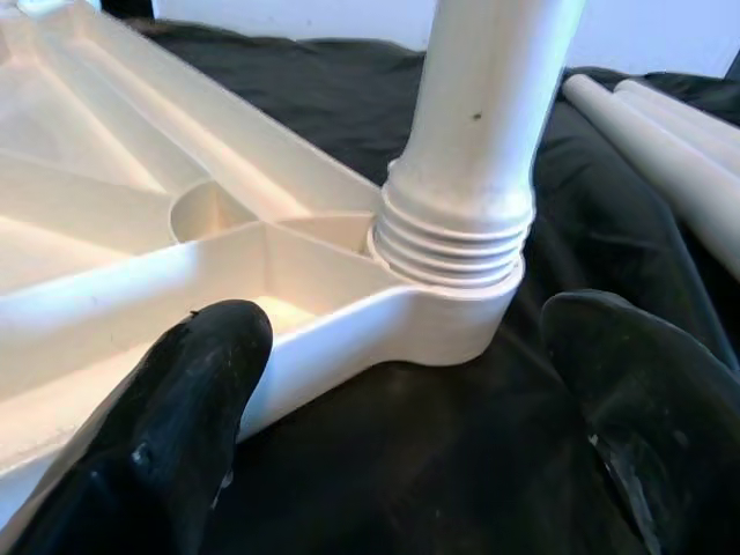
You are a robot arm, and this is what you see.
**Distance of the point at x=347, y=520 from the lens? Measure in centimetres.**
Around 12.3 centimetres.

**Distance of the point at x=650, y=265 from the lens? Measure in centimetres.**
Around 21.7 centimetres.

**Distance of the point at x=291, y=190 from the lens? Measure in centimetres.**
Around 24.6 centimetres.

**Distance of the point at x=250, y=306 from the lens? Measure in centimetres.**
Around 9.4 centimetres.

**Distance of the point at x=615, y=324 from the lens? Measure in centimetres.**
Around 7.9 centimetres.

